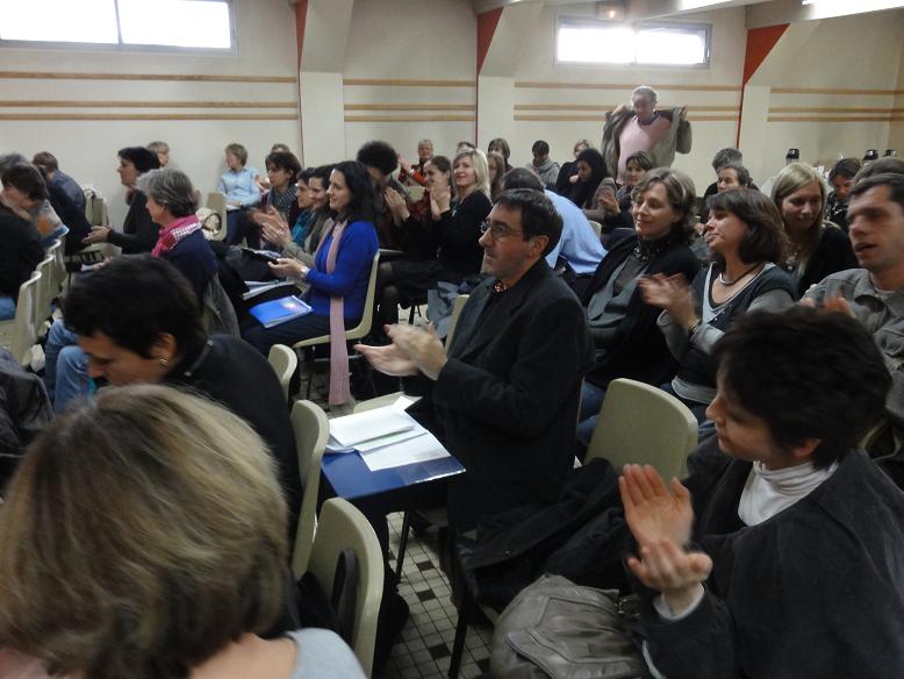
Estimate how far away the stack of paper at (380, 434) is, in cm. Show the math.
Edge pixels: (326, 451), (430, 432)
Physical span ≈ 31.7 cm
Span in the image = √((430 - 326)² + (451 - 432)²) = 106 px
Focal length ≈ 690 px
Distance = focal length × physical span / span in the image = 690 × 31.7 / 106 = 206.3 cm
